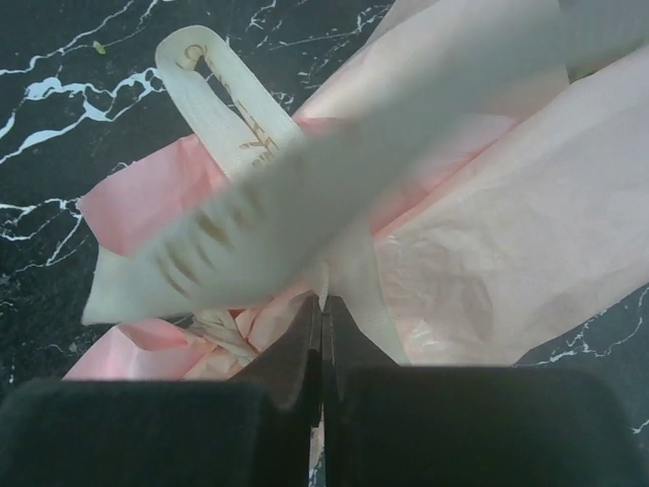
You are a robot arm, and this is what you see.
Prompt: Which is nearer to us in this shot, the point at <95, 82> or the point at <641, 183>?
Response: The point at <641, 183>

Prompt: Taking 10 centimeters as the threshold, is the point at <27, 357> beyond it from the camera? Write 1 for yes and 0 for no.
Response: 1

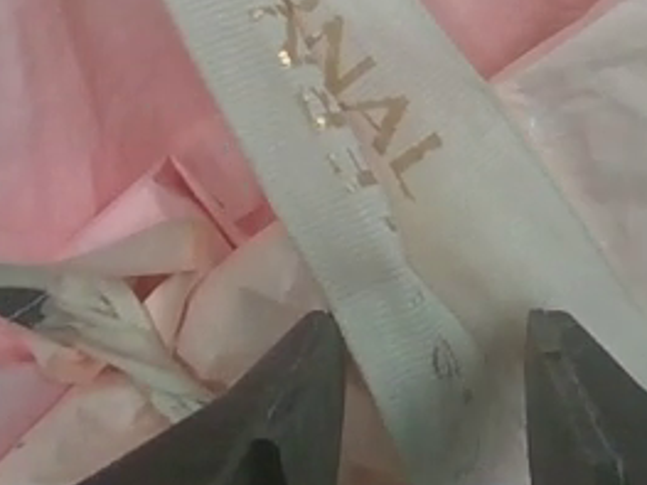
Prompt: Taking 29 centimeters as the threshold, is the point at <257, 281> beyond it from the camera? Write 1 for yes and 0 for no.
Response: 0

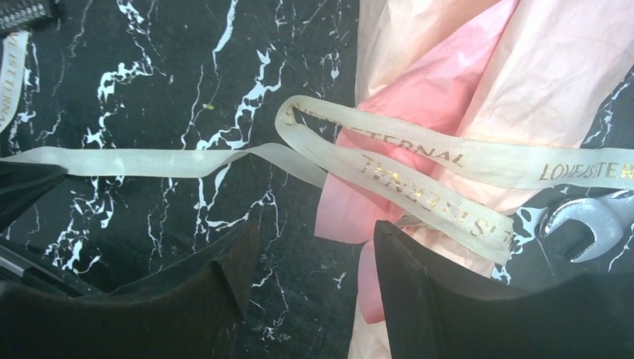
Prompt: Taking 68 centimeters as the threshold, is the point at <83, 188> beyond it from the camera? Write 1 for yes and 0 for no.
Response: 0

